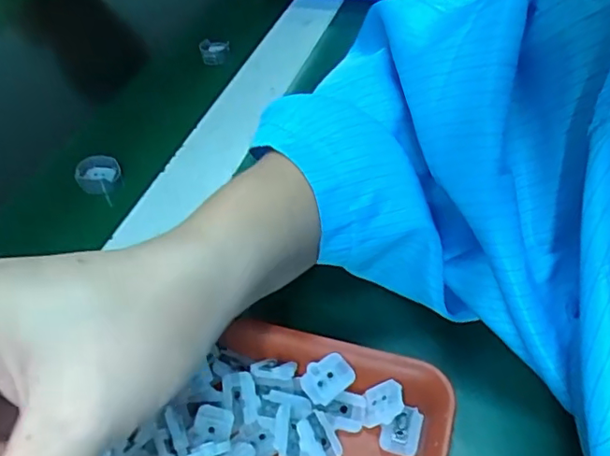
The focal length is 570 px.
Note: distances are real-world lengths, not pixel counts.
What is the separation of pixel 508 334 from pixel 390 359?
0.056 m

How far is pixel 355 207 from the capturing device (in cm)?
23.7

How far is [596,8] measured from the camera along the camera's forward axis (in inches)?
8.27

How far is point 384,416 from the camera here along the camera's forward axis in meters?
0.234

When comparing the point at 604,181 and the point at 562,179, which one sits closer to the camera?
the point at 604,181

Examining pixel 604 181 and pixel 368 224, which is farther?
pixel 368 224

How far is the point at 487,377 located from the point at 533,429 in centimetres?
2.9

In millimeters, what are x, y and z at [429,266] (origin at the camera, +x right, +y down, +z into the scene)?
(57, 18, 259)

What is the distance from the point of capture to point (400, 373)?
0.244 m

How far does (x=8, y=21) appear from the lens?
4.104 feet

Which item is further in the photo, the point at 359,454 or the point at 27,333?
the point at 359,454

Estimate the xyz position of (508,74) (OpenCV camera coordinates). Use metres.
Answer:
(0.080, -0.061, 0.223)

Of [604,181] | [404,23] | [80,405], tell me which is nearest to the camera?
[80,405]

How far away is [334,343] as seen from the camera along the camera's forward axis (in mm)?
253

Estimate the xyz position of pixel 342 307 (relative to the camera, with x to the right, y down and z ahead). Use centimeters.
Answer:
(2.0, 4.1, 29.2)

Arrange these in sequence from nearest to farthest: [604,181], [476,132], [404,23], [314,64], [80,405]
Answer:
[80,405]
[604,181]
[476,132]
[404,23]
[314,64]

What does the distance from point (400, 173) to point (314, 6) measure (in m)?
0.363

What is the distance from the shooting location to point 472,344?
0.271m

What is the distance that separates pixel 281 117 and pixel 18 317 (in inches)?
6.13

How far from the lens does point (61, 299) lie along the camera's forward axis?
0.496ft

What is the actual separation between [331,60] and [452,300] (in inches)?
12.10

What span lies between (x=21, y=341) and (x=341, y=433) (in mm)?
140

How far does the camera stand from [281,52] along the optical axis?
1.626 ft
